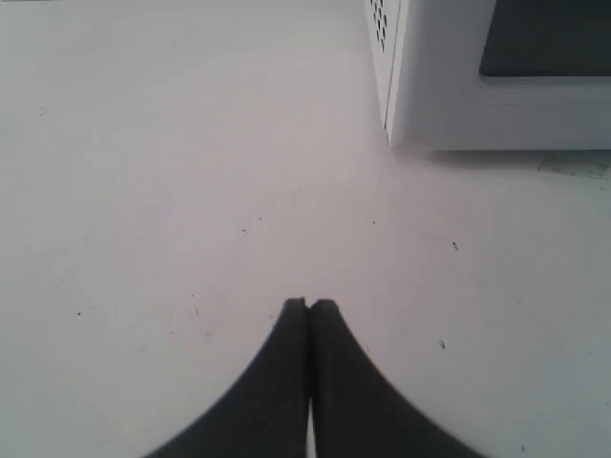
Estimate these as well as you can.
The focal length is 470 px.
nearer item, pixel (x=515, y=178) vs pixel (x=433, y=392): Pixel (x=433, y=392)
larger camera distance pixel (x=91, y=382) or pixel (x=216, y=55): Pixel (x=216, y=55)
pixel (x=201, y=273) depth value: 307 millimetres
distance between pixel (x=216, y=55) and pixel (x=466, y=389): 449 millimetres
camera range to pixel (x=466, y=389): 246 millimetres
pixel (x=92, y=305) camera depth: 289 millimetres
